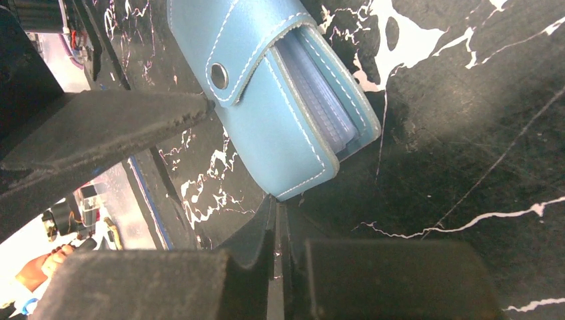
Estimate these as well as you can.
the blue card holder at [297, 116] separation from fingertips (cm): 7.1
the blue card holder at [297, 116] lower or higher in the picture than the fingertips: higher
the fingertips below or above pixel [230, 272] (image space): above
